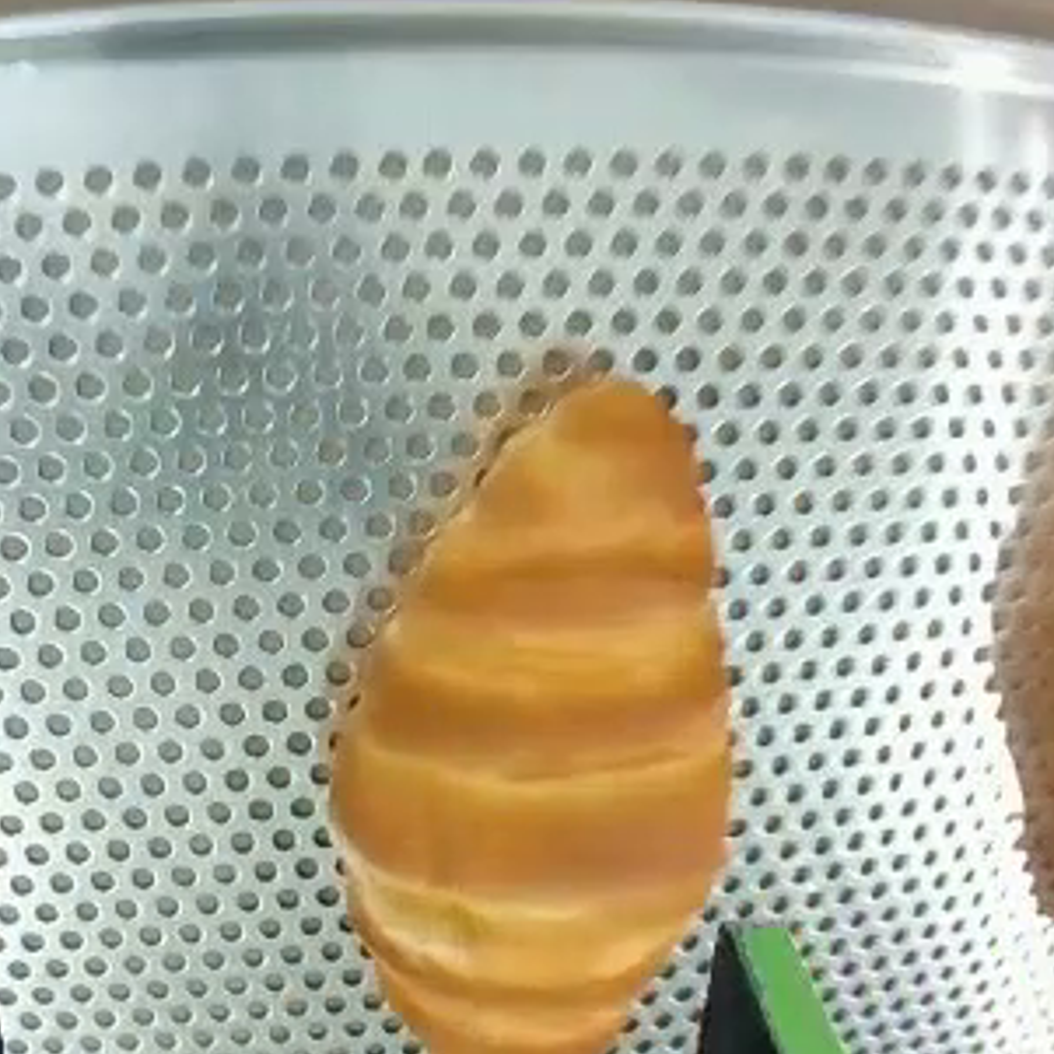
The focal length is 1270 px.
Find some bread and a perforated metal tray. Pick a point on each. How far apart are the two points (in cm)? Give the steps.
Bread: pixel (530, 754), depth ≈ 19.6 cm
Perforated metal tray: pixel (124, 327), depth ≈ 20.8 cm
Offset across the image ≈ 9.6 cm
Depth offset = 20.8 - 19.6 = 1.2 cm
Total distance = √(offset across the image² + depth offset²) = √(9.6² + 1.2²) = 9.7 cm
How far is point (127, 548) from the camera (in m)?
0.22
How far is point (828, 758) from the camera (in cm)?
24.9
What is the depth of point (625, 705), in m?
0.20
